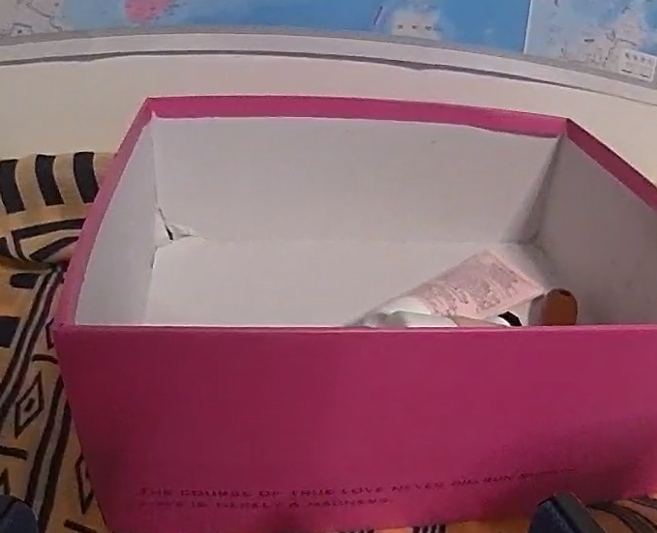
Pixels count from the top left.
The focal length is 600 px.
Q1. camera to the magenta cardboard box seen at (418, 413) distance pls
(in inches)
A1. Roughly 7.4 inches from the viewpoint.

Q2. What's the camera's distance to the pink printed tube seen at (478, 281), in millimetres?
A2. Looks like 346 millimetres.

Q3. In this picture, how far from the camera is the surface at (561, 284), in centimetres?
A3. Around 39.8 centimetres.

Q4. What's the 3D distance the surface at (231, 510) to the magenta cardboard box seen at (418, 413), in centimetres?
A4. approx 7.9 centimetres

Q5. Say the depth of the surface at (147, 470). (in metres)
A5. I'd say 0.190 metres.

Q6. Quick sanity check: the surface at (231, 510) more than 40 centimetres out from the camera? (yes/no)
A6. no

